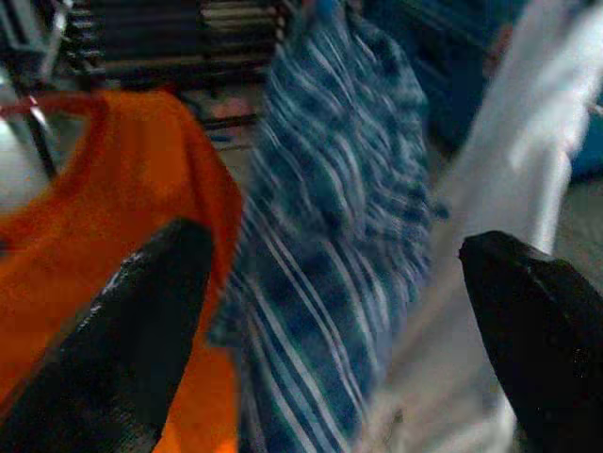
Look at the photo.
**Question:** What's the camera depth reading for the point at (531, 288)? Answer in millimeters. Digits only.
**Answer:** 72

**Question:** How far away from the viewer does the point at (562, 385) sit? Answer in millimeters. Digits only.
**Answer:** 67

**Question:** Which of the point at (135, 395) and the point at (175, 116) is at the greater distance from the camera?
**Answer:** point at (175, 116)

**Question:** Is the point at (185, 276) farther from the camera than the point at (124, 402)? (Y/N)
**Answer:** Y

**Question:** Is the point at (491, 316) less than 140 millimetres out from the lens? (Y/N)
**Answer:** Y

